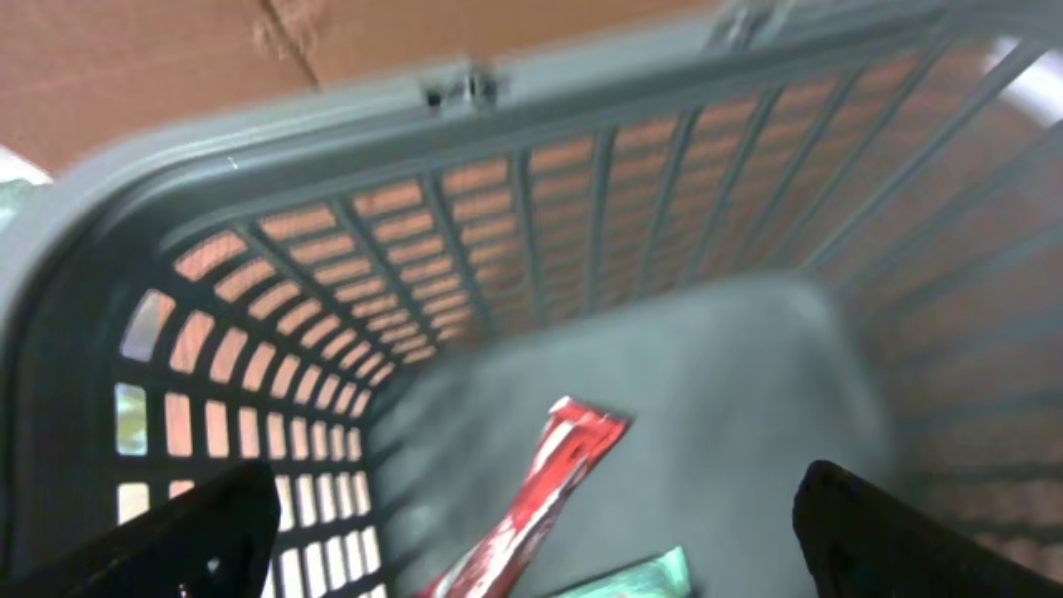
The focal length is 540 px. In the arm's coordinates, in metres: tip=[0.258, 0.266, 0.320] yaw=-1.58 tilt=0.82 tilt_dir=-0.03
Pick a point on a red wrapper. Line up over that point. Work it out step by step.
Red wrapper: pixel (582, 434)
Going straight down, the gripper lands at: (524, 500)
Offset right in the picture: about 0.038 m
Offset up in the picture: about 0.042 m
Picture right, in the arm's axes = (cos(yaw), sin(yaw)) = (cos(-1.58), sin(-1.58)) = (-0.009, -1.000)
Picture up, in the arm's axes = (-sin(yaw), cos(yaw)) = (1.000, -0.009)
Move = offset right * picture right + offset up * picture up = 0.038 * (-0.009, -1.000) + 0.042 * (1.000, -0.009) = (0.042, -0.038) m
Goal = tip + move = (0.258, 0.266) + (0.042, -0.038) = (0.300, 0.228) m
Length of the move = sqrt(0.042^2 + (-0.038)^2) = 0.057 m
Lined up already (within 0.02 m)? 0.057 >= 0.02, so no
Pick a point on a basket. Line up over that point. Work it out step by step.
Basket: pixel (326, 276)
Going straight down, the gripper lands at: (524, 500)
Offset right in the picture: about -0.096 m
Offset up in the picture: about 0.098 m
Picture right, in the arm's axes = (cos(yaw), sin(yaw)) = (cos(-1.58), sin(-1.58)) = (-0.009, -1.000)
Picture up, in the arm's axes = (-sin(yaw), cos(yaw)) = (1.000, -0.009)
Move = offset right * picture right + offset up * picture up = -0.096 * (-0.009, -1.000) + 0.098 * (1.000, -0.009) = (0.099, 0.095) m
Goal = tip + move = (0.258, 0.266) + (0.099, 0.095) = (0.357, 0.361) m
Length of the move = sqrt(0.099^2 + 0.095^2) = 0.137 m
Lined up already (within 0.02 m)? 0.137 >= 0.02, so no
